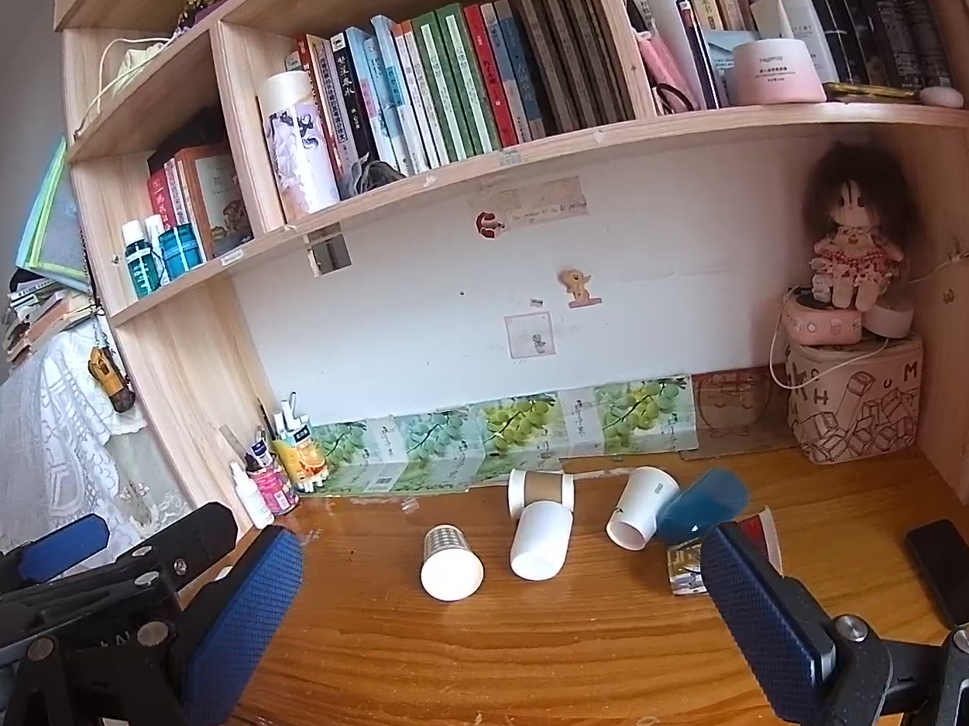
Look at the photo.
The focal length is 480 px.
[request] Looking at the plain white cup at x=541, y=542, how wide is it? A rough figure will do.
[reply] 0.06 metres
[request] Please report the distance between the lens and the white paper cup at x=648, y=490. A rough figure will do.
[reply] 0.53 metres
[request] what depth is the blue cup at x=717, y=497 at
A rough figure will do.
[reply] 0.49 metres
